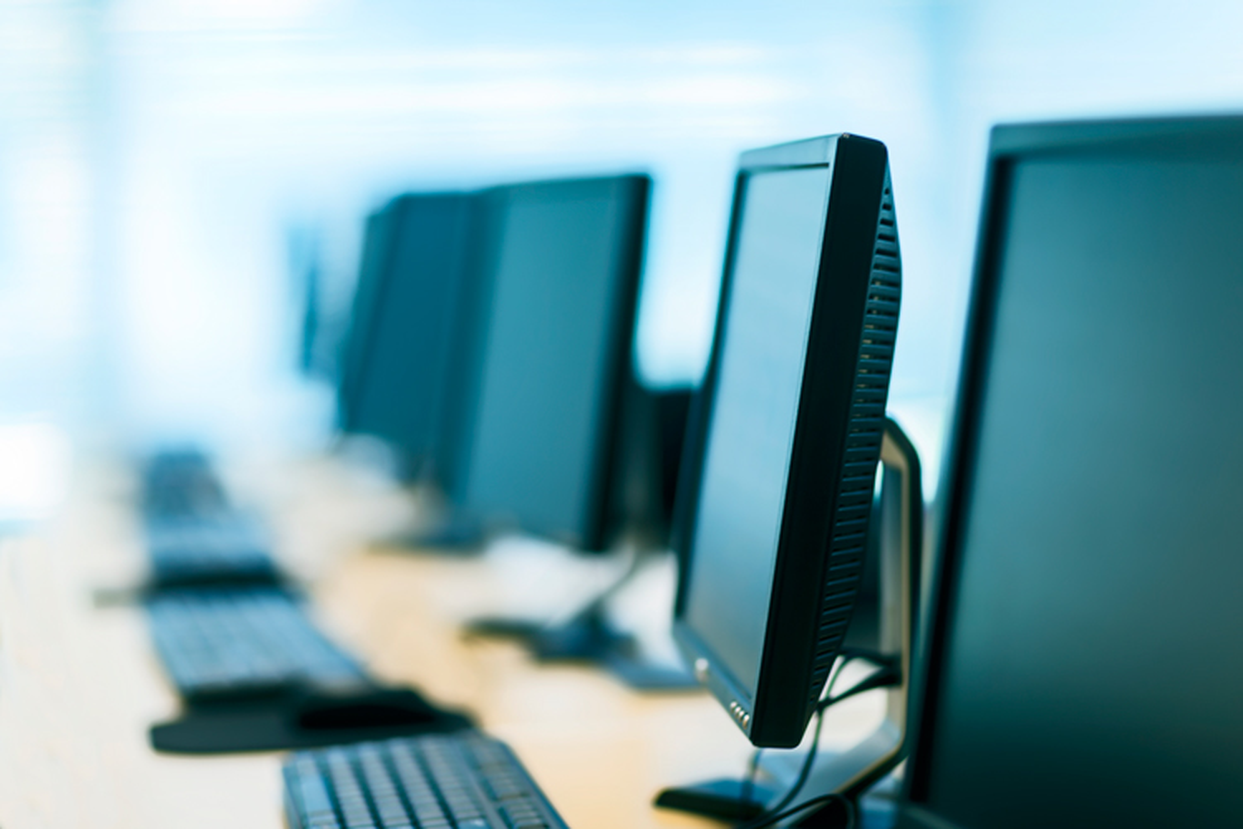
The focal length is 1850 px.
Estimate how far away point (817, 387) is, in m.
0.977
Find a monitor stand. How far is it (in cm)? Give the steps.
Location: (892, 645)
Edge pixels: (786, 824), (918, 460)
Apparent size = sqrt((918 - 786)**2 + (824 - 460)**2) = 387 px
Real size ~ 23.8 cm
Distance = focal length * real size / apparent size = 1850 * 23.8 / 387 = 113.8 cm
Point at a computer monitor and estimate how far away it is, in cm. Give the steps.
Location: (789, 428)
Edge pixels: (749, 736), (829, 140)
Apparent size = sqrt((829 - 749)**2 + (736 - 140)**2) = 601 px
Real size ~ 33.1 cm
Distance = focal length * real size / apparent size = 1850 * 33.1 / 601 = 101.9 cm
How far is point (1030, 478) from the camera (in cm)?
106.6
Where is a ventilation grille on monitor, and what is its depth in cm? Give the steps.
Location: (862, 440)
Edge pixels: (812, 703), (887, 171)
Apparent size = sqrt((887 - 812)**2 + (703 - 171)**2) = 537 px
Real size ~ 29.0 cm
Distance = focal length * real size / apparent size = 1850 * 29.0 / 537 = 99.9 cm
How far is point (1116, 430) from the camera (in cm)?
101.5
